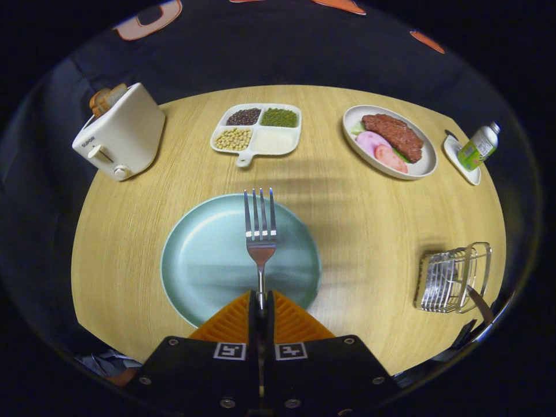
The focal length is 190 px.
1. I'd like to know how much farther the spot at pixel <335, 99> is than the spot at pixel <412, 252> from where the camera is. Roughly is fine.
The spot at pixel <335, 99> is 160 millimetres farther back.
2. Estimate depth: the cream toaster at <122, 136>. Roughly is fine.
216 millimetres, roughly.
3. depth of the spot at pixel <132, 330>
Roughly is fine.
That's 189 millimetres.
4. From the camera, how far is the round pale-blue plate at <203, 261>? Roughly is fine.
239 millimetres.
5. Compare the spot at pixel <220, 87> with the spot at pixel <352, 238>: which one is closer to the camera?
The spot at pixel <352, 238> is the nearer one.
